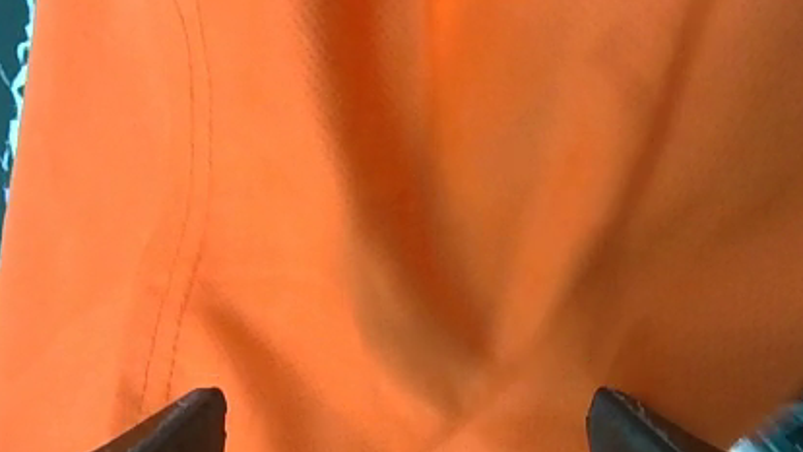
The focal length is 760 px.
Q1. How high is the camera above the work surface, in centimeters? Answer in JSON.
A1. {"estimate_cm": 15.1}

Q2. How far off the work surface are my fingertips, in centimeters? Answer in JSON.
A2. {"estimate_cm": 3.6}

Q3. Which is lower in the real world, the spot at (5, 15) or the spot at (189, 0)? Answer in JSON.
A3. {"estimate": "spot at (5, 15)"}

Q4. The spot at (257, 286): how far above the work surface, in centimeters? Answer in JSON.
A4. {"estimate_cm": 1.8}

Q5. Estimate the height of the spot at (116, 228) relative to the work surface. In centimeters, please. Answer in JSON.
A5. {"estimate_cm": 1.5}

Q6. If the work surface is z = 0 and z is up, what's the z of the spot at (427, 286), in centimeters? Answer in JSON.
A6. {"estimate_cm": 1.5}

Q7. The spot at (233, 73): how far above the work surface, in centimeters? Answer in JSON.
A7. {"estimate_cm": 2.0}

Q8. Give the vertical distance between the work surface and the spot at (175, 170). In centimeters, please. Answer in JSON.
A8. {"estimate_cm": 1.6}

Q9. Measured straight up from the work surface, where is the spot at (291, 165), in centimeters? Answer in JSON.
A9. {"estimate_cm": 2.0}

